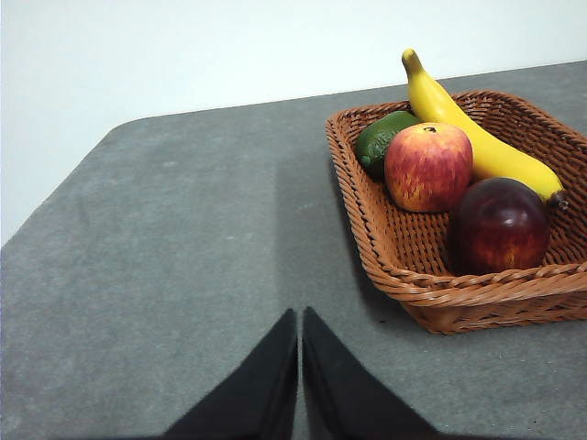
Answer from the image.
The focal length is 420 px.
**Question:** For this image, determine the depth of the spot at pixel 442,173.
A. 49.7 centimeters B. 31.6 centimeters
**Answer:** B. 31.6 centimeters

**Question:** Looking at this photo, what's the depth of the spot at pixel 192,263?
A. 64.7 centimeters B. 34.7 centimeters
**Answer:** B. 34.7 centimeters

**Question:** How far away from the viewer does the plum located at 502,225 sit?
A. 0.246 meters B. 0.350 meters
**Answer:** A. 0.246 meters

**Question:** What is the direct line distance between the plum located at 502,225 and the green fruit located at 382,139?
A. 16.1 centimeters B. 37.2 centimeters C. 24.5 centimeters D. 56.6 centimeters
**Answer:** A. 16.1 centimeters

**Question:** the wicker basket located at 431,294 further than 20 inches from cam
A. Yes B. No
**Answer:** B. No

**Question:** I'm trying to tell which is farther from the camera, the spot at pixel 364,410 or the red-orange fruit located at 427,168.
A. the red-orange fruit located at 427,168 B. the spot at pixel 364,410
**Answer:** A. the red-orange fruit located at 427,168

